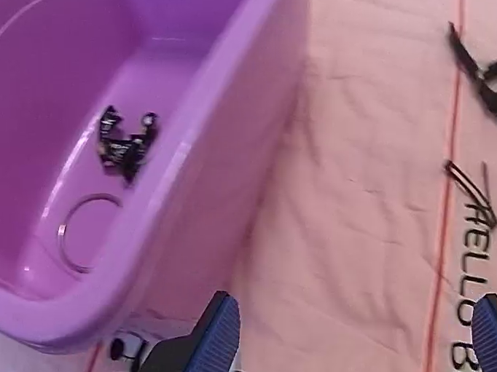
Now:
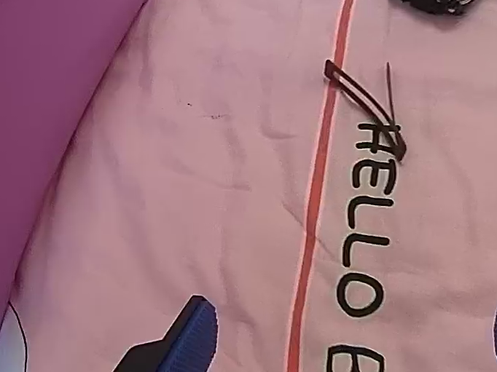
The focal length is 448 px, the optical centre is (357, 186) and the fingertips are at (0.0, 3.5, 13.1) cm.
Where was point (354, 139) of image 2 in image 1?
[464, 214]
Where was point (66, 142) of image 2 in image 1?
[256, 195]
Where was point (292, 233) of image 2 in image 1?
[428, 274]
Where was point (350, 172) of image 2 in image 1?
[462, 236]
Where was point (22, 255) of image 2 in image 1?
[227, 283]
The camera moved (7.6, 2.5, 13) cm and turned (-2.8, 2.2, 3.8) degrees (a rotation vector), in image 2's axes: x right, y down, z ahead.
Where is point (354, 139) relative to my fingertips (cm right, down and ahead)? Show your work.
Same point in image 1: (464, 214)
Lens distortion: small
Corrected for the turn = (464, 214) rotated by (2.8, -2.2, -3.8) degrees = (447, 185)
Parallax in x = 447 - 354 = 93 px
Pixels from centre = 447 - 357 = 90 px
Depth = (focal length · move right - pixels from centre · move ahead) / parallax = (448 · 7.6 - 90 · 13) / 93 = (3404.8 - 1170) / 93 = 2234.8 / 93 = 24.0 cm
Right of the camera = (x - centre x) · depth / focal length = (354 - 357) · 24.0 / 448 = -0.2 cm
Down from the camera = (y - centre y) · depth / focal length = (139 - 186) · 24.0 / 448 = -2.5 cm
From the fingertips = (right, down, depth) - fingertips = (-0.2, -2.5, 24.0) - (0.0, 3.5, 13.1) = (-0.2, -6.0, 10.9) cm
If I closed now, would that point be between the fingertips? no
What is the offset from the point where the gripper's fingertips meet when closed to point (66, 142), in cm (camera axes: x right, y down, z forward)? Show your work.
Same point in image 1: (256, 195)
Lens distortion: too large to triangulate
Depth ≈ 21.9 cm
Right of the camera ≈ -16.8 cm
Down from the camera ≈ -2.6 cm
From the fingertips = (right, down, depth) - fingertips = (-16.8, -2.6, 21.9) - (0.0, 3.5, 13.1) = (-16.8, -6.1, 8.8) cm
If I closed now, would that point be between the fingertips? no
